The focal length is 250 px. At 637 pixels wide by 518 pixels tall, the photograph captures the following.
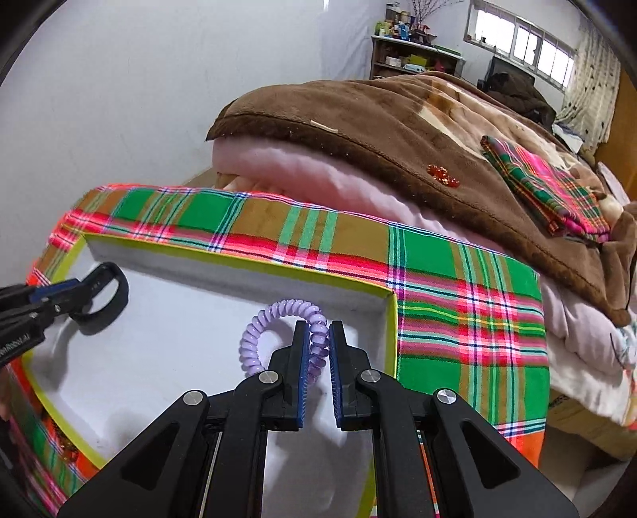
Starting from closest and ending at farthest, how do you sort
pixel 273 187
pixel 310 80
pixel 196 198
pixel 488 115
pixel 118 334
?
pixel 118 334, pixel 196 198, pixel 273 187, pixel 488 115, pixel 310 80

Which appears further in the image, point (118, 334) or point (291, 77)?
point (291, 77)

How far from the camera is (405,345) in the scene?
14.1 centimetres

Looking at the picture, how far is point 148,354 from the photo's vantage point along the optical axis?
130 millimetres

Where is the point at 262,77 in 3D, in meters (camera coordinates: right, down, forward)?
(-0.257, -0.912, 0.898)

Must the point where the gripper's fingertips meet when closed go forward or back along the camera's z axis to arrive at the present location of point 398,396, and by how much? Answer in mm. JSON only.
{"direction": "back", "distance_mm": 67}

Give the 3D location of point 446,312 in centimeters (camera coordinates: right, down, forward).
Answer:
(9.1, 3.1, 15.3)

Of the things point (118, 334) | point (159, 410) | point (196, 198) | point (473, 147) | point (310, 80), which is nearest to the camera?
point (159, 410)

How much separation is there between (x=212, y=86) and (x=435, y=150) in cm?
91.4

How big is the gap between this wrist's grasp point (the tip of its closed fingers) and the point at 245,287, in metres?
0.058

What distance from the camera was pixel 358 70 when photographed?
4.674ft

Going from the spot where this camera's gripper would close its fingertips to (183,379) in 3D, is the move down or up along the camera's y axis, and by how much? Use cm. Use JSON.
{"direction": "down", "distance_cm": 3.2}

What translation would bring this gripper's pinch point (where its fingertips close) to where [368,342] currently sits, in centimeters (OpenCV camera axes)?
(3.0, 0.8, 0.9)

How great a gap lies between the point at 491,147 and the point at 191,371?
2.004 feet

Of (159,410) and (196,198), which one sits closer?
(159,410)

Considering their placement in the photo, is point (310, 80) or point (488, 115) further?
point (310, 80)

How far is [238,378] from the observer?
12.7 cm

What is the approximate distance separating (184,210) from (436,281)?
0.229 metres

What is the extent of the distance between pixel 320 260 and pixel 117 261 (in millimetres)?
182

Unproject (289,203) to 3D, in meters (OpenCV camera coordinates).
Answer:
(-0.024, -0.056, 0.208)

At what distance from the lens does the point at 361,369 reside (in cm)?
8.1

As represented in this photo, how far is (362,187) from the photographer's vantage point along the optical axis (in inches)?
10.85

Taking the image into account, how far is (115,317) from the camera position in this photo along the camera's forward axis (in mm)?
140

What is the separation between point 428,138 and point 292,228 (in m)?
0.328

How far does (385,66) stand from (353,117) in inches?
74.68

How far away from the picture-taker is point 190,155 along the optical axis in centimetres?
86.2

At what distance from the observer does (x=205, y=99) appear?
29.56 inches
